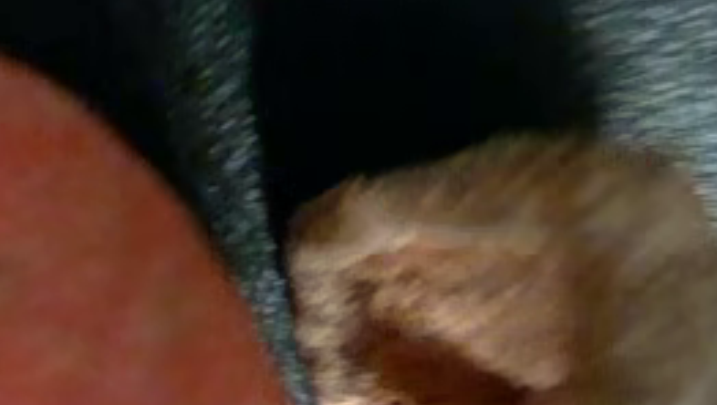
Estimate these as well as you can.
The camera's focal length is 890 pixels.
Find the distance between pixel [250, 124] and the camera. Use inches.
2.7 in
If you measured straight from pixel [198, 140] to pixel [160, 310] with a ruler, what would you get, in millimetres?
17 mm
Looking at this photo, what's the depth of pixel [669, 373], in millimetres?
61 mm
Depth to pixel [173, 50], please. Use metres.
0.064 m
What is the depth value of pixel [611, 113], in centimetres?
7.3 cm
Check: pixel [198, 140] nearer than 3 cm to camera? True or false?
False
